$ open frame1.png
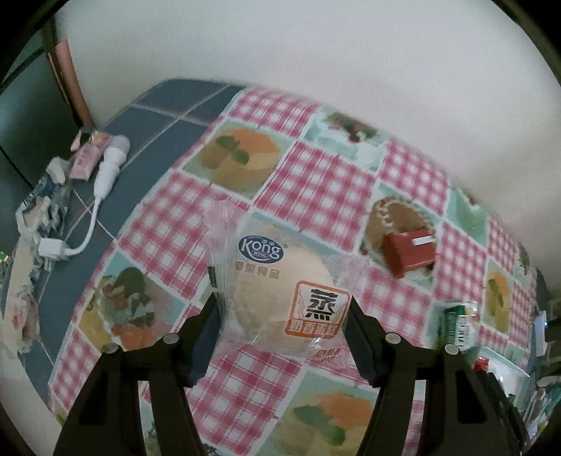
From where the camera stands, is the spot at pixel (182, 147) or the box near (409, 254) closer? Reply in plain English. Looks like the box near (409, 254).
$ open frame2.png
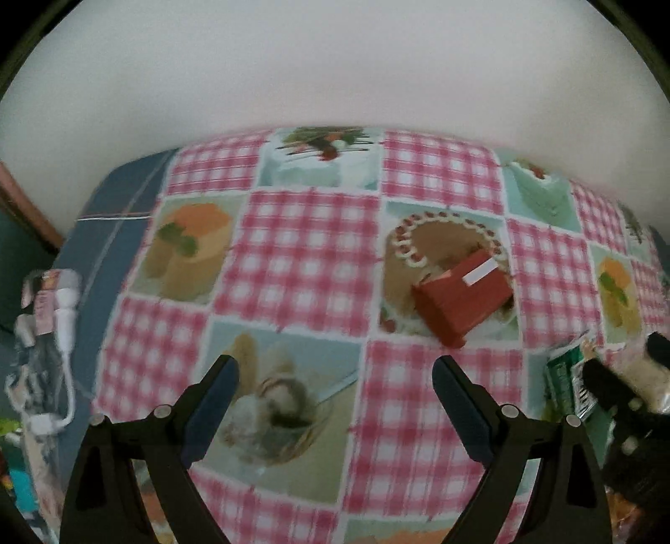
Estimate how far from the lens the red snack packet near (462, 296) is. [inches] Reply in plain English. Looks like 6.0 inches.
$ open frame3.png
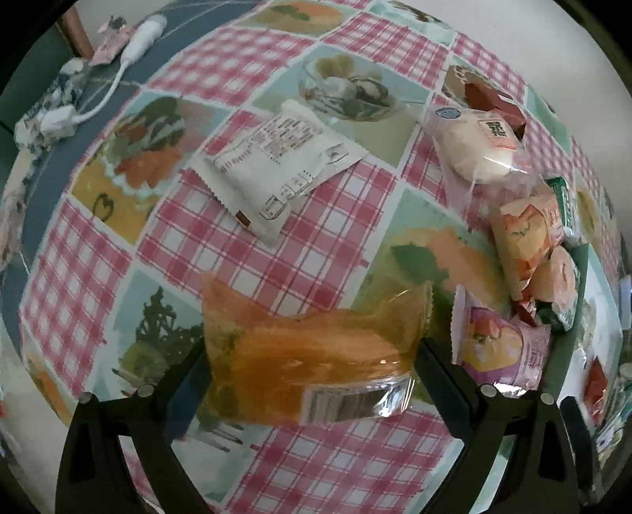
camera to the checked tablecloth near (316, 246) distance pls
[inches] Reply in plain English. It's about 5.2 inches away.
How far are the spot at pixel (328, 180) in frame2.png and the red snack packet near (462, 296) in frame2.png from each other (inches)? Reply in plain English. approx 6.1 inches
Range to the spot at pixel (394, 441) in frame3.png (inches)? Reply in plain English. Looks like 4.7 inches.
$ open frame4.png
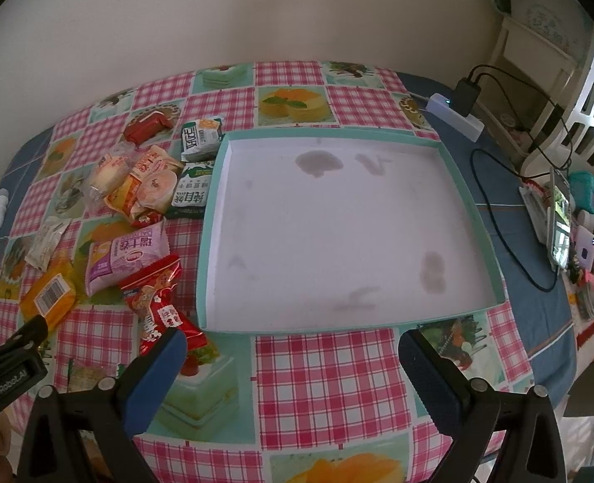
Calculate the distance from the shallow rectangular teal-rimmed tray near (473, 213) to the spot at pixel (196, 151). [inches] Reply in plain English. approx 13.4 inches
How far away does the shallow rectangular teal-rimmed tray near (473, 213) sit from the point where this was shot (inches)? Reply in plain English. Somewhere near 9.7 inches.
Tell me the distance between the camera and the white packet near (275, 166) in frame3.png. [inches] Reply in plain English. Roughly 4.5 inches from the viewpoint.
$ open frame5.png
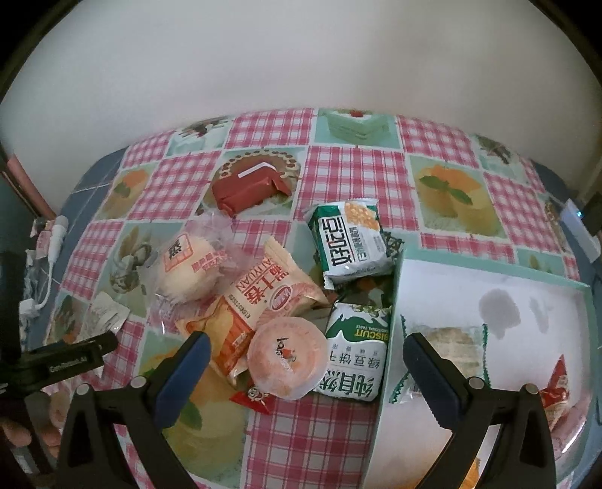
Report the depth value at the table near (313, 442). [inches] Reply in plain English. Close to 5.0 inches.
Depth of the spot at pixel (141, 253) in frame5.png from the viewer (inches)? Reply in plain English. Around 8.7 inches.
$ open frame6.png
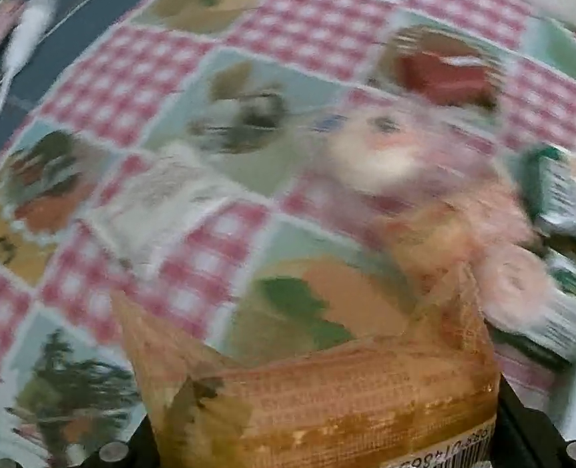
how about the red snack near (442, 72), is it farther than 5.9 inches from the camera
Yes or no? yes
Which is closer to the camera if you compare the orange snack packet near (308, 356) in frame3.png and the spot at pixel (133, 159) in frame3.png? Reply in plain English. It's the orange snack packet near (308, 356) in frame3.png.
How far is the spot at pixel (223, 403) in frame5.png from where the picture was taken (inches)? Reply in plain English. 5.6 inches or so.
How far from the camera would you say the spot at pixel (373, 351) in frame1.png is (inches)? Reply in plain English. That's 2.6 inches.
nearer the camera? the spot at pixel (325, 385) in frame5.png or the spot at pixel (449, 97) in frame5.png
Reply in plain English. That would be the spot at pixel (325, 385) in frame5.png.
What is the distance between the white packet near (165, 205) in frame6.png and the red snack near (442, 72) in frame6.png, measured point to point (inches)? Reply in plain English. It's about 8.6 inches.
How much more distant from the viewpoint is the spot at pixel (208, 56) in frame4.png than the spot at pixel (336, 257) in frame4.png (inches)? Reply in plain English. 6.7 inches behind.
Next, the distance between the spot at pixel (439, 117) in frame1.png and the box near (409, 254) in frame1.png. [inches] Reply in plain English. Best guess: 9.9 inches.
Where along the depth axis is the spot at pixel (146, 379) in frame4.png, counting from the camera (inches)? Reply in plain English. It's 2.5 inches away.
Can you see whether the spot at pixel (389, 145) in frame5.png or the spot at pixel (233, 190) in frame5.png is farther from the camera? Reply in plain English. The spot at pixel (389, 145) in frame5.png sits farther back.
